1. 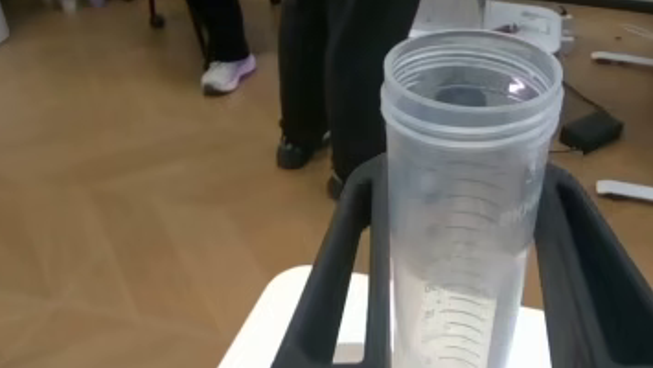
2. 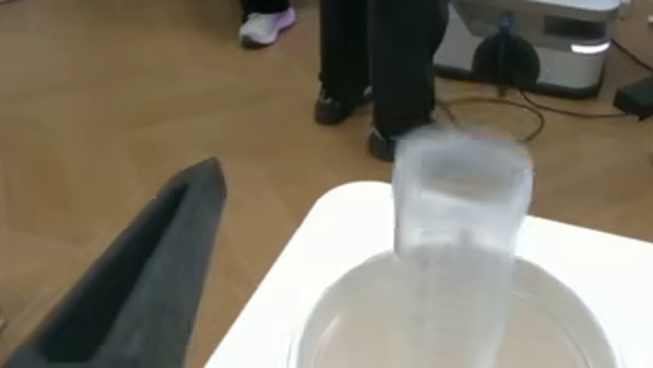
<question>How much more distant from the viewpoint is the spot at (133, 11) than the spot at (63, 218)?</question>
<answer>0.89 meters</answer>
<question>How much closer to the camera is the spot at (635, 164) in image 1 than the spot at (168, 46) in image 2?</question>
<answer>0.36 meters</answer>
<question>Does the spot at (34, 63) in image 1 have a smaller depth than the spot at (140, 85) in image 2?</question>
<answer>no</answer>
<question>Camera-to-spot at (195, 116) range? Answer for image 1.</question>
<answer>2.04 meters</answer>
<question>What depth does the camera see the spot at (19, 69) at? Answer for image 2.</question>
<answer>2.01 meters</answer>
